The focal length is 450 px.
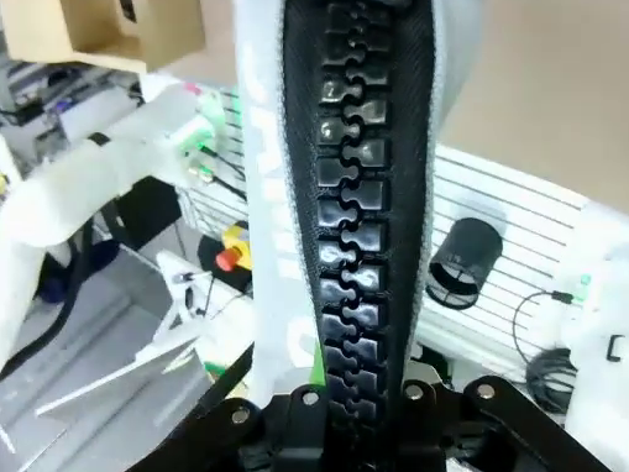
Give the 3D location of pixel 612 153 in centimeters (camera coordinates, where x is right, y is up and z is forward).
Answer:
(23.1, 6.3, 29.2)

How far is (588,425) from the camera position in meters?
0.338

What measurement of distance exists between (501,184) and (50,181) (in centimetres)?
62.2

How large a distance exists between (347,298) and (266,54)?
0.054 meters

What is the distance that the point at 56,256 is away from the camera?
244.5cm

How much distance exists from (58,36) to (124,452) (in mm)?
3093

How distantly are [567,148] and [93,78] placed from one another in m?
2.391

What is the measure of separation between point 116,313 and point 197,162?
336.0 centimetres

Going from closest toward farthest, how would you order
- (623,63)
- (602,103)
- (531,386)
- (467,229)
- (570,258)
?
(623,63) → (602,103) → (570,258) → (467,229) → (531,386)

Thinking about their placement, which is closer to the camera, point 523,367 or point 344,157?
point 344,157

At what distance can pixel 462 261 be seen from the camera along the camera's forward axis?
53.8 centimetres

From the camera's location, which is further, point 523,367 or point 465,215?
point 523,367

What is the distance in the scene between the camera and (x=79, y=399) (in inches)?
25.65

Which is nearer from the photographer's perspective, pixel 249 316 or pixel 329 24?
pixel 329 24

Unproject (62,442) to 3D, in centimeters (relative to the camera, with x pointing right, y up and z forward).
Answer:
(-188.9, -154.9, 275.0)

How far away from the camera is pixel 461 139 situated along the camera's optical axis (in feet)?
1.221

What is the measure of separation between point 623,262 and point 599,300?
5.9 cm

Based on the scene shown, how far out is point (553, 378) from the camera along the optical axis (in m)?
0.627

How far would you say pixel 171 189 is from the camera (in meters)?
2.335

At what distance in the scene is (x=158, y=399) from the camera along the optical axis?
3105 mm

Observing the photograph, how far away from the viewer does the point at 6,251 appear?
57.8 cm

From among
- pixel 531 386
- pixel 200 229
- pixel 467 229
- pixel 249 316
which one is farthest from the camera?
pixel 200 229

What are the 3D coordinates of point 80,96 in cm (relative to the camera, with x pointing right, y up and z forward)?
(-123.1, 72.6, 207.3)
